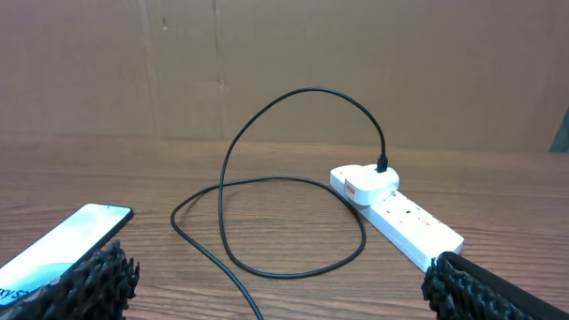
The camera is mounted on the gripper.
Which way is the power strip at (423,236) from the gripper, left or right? right
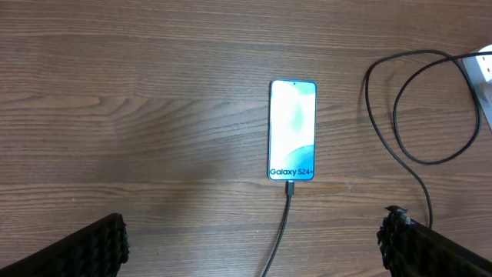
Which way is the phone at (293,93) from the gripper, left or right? right
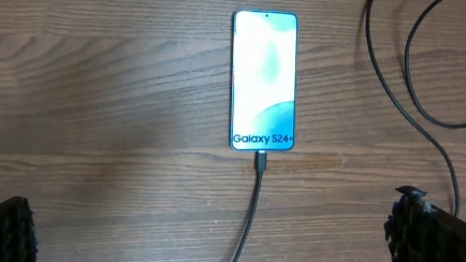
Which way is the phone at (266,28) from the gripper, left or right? right
